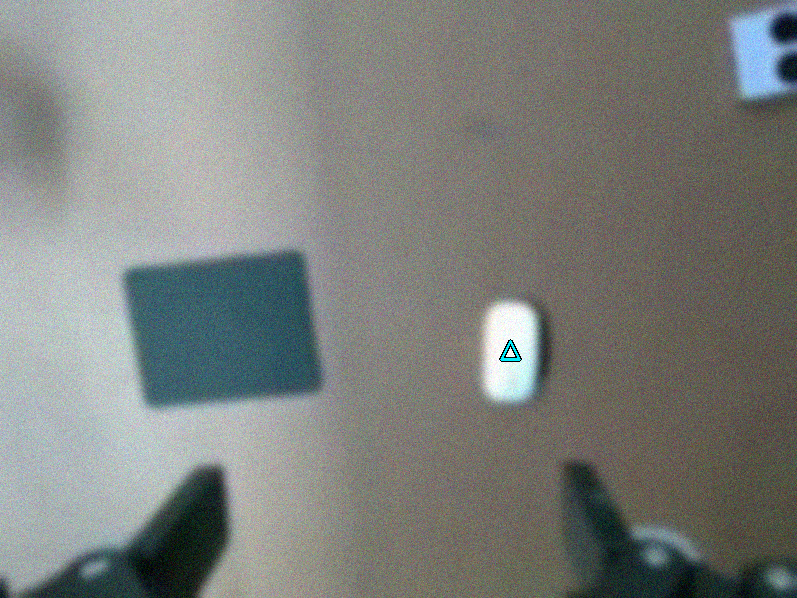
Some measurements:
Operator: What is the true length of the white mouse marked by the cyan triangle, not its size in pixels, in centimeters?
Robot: Looks like 10.9 cm.
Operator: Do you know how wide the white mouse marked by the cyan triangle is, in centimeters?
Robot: Roughly 5.8 cm.
